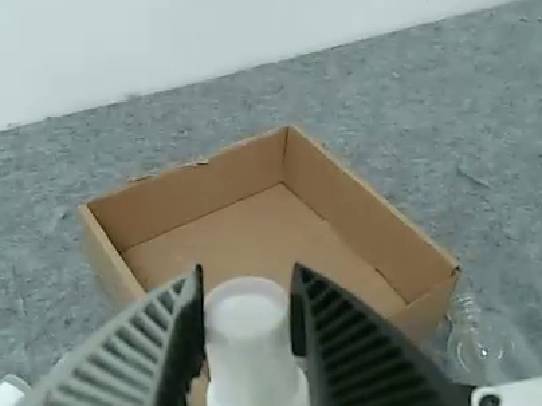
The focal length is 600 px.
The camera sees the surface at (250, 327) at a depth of 0.122 m.
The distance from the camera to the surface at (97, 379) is 0.092 m.
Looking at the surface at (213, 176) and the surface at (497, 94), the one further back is the surface at (497, 94).
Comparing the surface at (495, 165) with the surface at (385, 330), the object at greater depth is the surface at (495, 165).
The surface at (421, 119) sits 0.414 m from the camera.
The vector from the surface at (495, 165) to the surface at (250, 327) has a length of 0.305 m.
